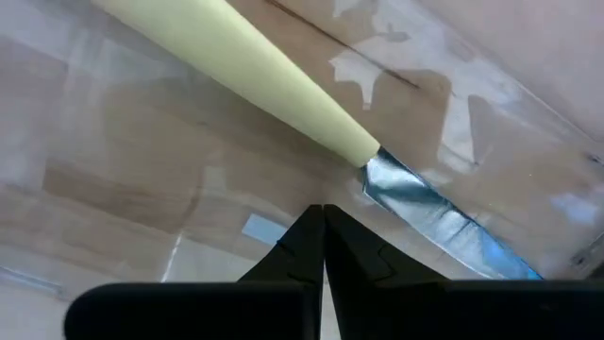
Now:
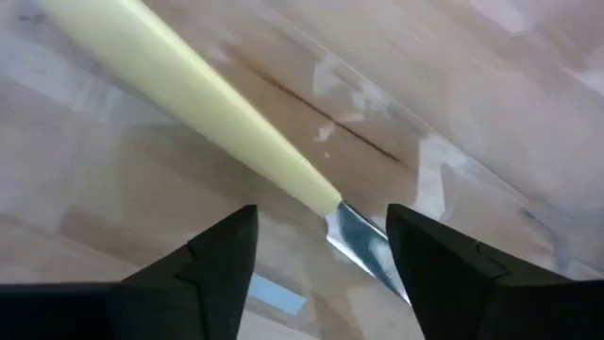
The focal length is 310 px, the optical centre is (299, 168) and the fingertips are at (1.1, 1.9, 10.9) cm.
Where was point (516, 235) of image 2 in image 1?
[572, 182]
